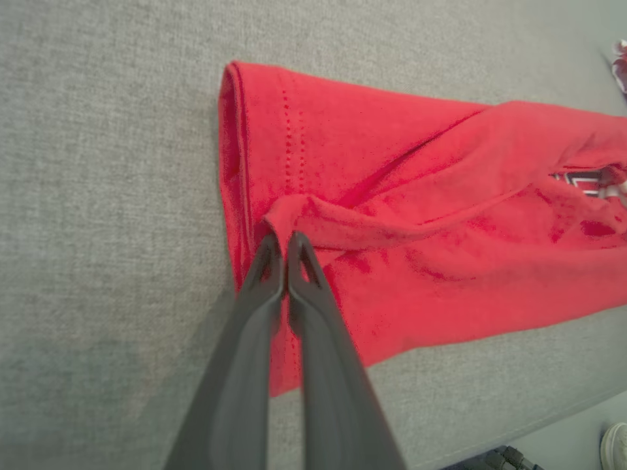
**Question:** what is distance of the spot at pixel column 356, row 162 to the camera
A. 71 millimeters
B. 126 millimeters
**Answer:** B. 126 millimeters

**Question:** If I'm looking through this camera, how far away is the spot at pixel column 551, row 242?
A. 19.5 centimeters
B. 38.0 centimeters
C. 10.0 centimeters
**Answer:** A. 19.5 centimeters

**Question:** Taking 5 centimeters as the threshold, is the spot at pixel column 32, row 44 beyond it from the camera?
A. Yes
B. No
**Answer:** A. Yes

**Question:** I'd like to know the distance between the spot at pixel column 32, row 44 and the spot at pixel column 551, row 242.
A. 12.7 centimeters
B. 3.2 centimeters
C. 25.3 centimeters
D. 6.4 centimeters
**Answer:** C. 25.3 centimeters

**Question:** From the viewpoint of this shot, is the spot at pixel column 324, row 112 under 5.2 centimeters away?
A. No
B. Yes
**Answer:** A. No

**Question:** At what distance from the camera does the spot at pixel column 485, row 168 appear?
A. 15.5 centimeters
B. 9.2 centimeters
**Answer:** A. 15.5 centimeters

